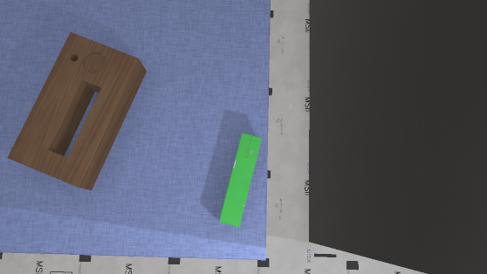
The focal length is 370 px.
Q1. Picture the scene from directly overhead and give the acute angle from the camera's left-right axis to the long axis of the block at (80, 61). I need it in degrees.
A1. 68

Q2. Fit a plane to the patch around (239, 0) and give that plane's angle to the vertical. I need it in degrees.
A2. 90

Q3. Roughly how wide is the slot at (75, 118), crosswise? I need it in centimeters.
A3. 3

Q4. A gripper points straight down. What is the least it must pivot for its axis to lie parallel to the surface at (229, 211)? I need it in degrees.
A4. 90

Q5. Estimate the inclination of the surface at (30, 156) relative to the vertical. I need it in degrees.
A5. 90

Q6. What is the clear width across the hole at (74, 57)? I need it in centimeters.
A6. 1

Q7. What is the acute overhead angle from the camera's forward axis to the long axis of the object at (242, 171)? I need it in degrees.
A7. 11

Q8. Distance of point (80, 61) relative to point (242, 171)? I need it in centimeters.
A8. 29

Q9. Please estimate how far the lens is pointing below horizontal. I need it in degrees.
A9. 77

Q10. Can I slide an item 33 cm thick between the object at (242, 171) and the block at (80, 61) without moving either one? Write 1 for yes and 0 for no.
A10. 0

